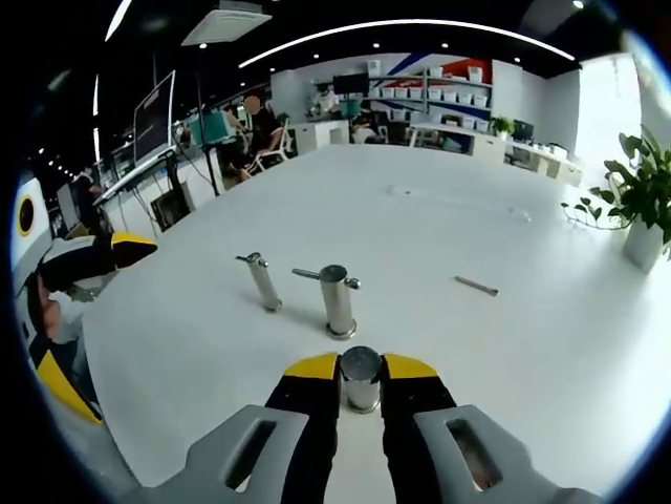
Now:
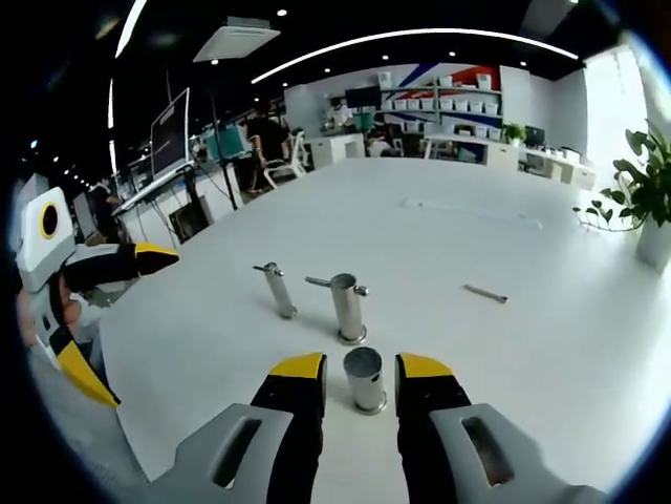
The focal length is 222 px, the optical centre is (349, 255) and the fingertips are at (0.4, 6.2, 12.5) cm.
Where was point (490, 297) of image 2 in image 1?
[481, 289]
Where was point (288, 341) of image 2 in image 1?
[274, 336]
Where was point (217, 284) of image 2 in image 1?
[199, 275]
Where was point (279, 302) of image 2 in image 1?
[264, 295]
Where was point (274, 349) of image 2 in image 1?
[259, 345]
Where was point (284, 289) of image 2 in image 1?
[269, 280]
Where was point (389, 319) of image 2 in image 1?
[378, 309]
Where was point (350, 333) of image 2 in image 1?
[340, 327]
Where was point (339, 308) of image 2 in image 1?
[328, 301]
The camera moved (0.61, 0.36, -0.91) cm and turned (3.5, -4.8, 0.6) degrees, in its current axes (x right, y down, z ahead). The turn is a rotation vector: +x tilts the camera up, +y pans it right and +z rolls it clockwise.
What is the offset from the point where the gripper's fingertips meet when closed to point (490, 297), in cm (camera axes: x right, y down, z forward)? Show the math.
Same point in image 1: (481, 289)
Lens distortion: too large to triangulate
Depth by eye ≈ 20.3 cm
Right of the camera ≈ 15.3 cm
Down from the camera ≈ 4.5 cm
Offset = (right, down, depth) - fingertips = (15.3, 4.5, 20.3) - (0.4, 6.2, 12.5) = (14.9, -1.7, 7.8) cm
Is that point where the fingertips would close? no
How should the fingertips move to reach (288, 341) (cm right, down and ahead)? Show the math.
Same point in image 1: (274, 336)
Lens distortion: small
With the camera's turn undone = (274, 336) rotated by (-3.5, 4.8, -0.6) degrees = (294, 350)
Disparity in y = 350 - 341 = 9 px, too small to triangulate
Depth by eye ≈ 19.2 cm
Right of the camera ≈ -5.7 cm
Down from the camera ≈ 8.1 cm
Offset = (right, down, depth) - fingertips = (-5.7, 8.1, 19.2) - (0.4, 6.2, 12.5) = (-6.1, 1.9, 6.7) cm
Is that point where the fingertips would close? no
